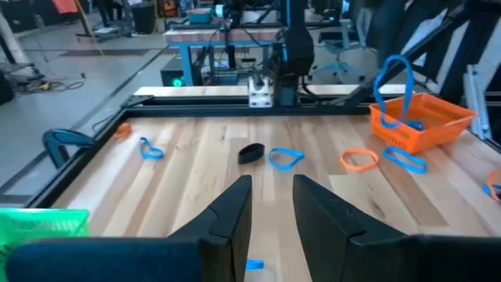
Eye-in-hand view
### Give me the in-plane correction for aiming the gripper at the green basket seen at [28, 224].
left by 0.26 m / down by 0.13 m

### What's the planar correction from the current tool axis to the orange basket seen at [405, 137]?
right by 0.25 m / down by 0.08 m

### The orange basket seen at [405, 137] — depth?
about 0.43 m

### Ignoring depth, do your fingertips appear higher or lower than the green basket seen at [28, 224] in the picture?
higher

